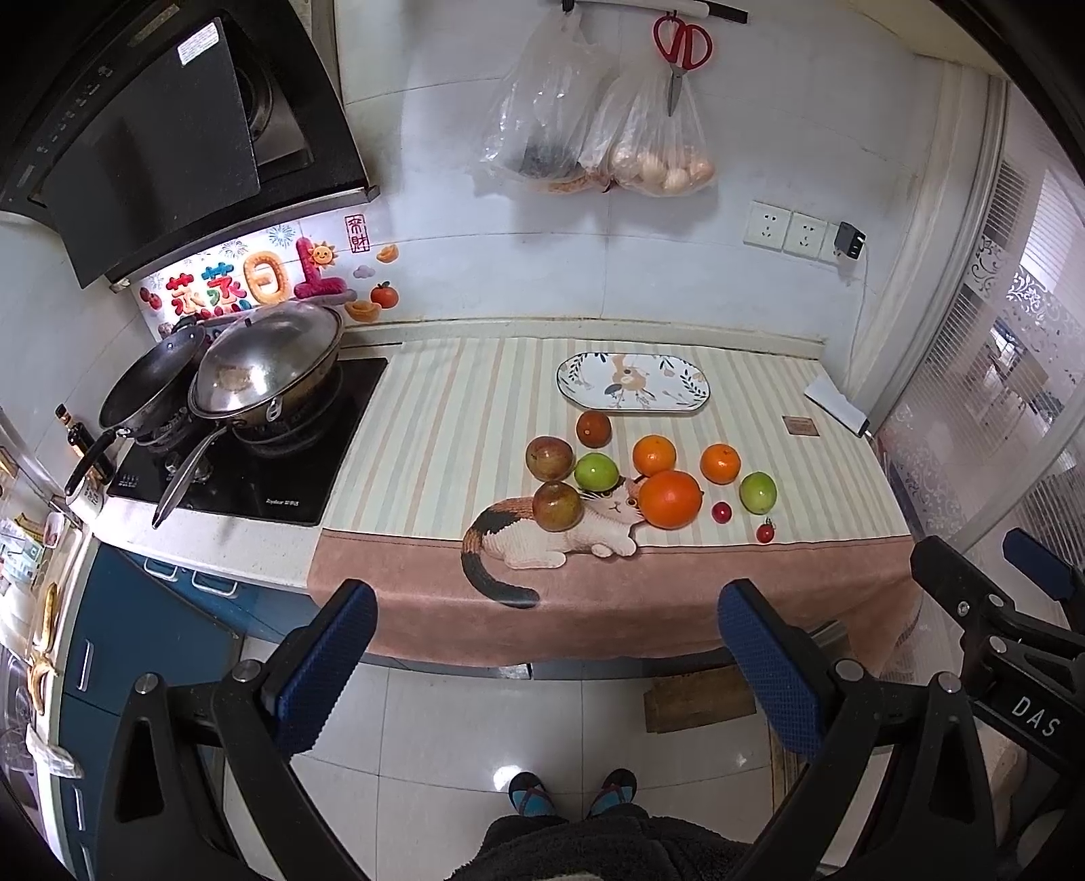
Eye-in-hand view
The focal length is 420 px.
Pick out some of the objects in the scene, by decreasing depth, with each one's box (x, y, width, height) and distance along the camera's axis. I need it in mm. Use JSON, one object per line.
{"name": "white patterned tray", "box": [556, 352, 154, 61], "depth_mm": 739}
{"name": "brown round fruit", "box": [576, 411, 36, 38], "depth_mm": 620}
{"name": "black gas stove", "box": [108, 358, 279, 167], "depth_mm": 597}
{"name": "large orange fruit", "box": [632, 435, 45, 42], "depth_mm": 587}
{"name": "large orange fruit", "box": [700, 443, 41, 42], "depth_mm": 579}
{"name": "brown round fruit", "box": [525, 436, 51, 46], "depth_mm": 572}
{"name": "green fruit", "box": [574, 452, 46, 40], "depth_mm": 571}
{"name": "black power adapter", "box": [834, 222, 31, 38], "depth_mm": 554}
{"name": "green fruit", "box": [739, 472, 39, 44], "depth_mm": 542}
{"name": "brown round fruit", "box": [532, 481, 52, 51], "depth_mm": 524}
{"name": "silver wok lid", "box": [189, 300, 153, 119], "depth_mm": 523}
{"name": "large orange fruit", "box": [638, 470, 65, 59], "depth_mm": 522}
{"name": "clear plastic bag", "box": [607, 65, 109, 132], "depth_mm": 476}

